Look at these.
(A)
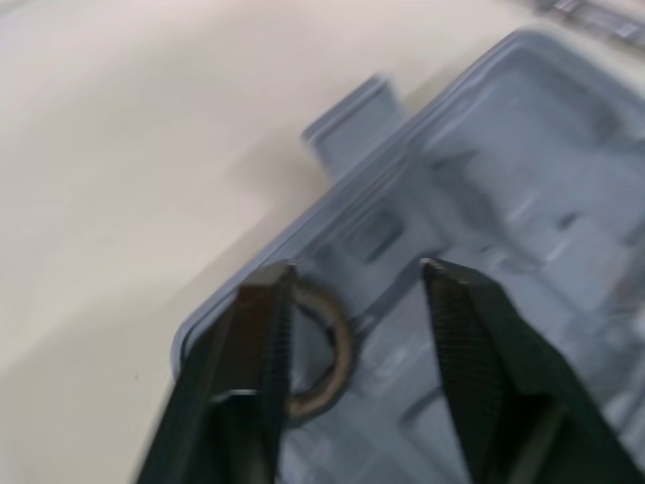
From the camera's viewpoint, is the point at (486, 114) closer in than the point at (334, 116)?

No

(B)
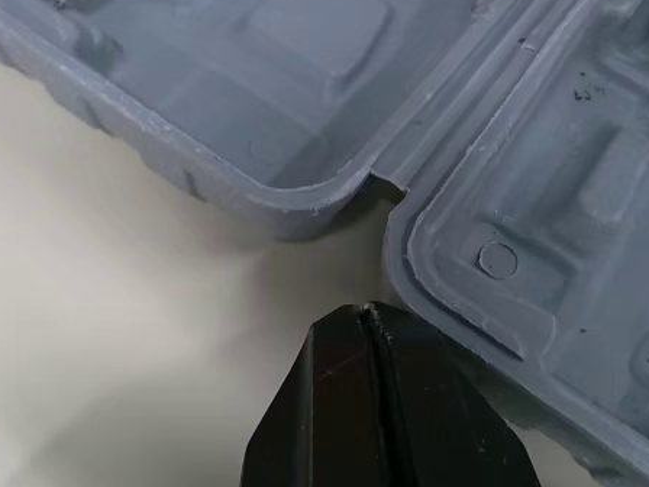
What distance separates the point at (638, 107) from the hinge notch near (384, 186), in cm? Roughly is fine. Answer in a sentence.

The Euclidean distance from the point at (638, 107) to the hinge notch near (384, 186) measures 7 cm.

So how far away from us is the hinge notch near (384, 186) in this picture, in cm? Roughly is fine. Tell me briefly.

The depth of the hinge notch near (384, 186) is 10 cm.

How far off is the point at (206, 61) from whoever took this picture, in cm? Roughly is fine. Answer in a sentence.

The point at (206, 61) appears at a camera distance of 13 cm.

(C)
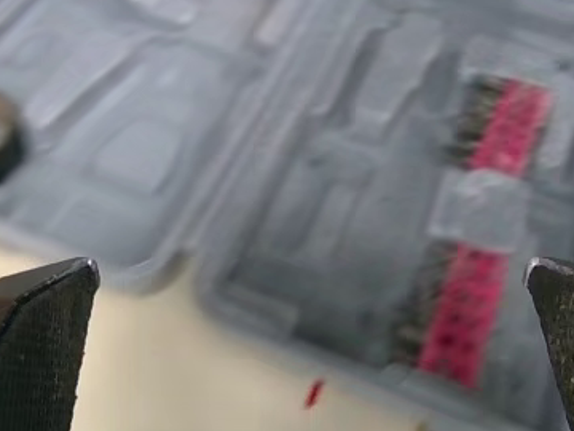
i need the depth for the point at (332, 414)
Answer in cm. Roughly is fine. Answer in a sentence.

The range from the camera to the point at (332, 414) is 18 cm.

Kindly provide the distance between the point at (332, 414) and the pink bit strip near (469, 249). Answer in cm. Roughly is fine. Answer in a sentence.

The estimated distance from the pink bit strip near (469, 249) to the point at (332, 414) is 7 cm.

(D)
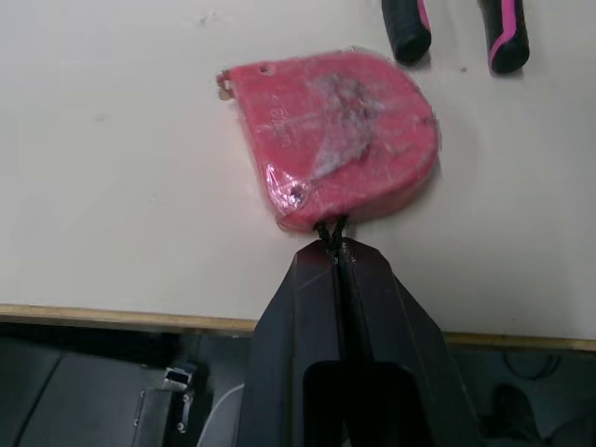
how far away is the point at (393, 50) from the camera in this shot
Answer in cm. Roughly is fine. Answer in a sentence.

The photo places the point at (393, 50) at a depth of 14 cm.

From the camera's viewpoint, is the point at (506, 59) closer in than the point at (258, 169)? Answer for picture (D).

No

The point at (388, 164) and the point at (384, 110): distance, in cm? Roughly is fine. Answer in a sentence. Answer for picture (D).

The straight-line distance between the point at (388, 164) and the point at (384, 110) is 2 cm.

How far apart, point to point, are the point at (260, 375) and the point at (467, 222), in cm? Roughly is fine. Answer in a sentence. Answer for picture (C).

Going straight from the point at (260, 375) to the point at (467, 222) covers 8 cm.

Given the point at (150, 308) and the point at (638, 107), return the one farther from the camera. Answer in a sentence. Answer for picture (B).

From the camera's viewpoint, the farther of the point at (150, 308) and the point at (638, 107) is the point at (638, 107).

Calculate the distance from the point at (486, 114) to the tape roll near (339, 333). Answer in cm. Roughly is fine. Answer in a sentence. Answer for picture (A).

The point at (486, 114) and the tape roll near (339, 333) sit about 12 cm from each other.

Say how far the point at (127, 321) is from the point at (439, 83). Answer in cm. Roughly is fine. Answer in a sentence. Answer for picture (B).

The distance from the point at (127, 321) to the point at (439, 83) is 7 cm.

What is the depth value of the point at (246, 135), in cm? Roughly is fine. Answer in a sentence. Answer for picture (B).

The point at (246, 135) lies at roughly 12 cm from the camera.

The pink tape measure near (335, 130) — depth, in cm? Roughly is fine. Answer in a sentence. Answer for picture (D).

The pink tape measure near (335, 130) sits 10 cm from the camera.

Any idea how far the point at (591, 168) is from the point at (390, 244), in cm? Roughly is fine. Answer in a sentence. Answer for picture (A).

A string stretched from the point at (591, 168) to the point at (390, 244) would measure 9 cm.

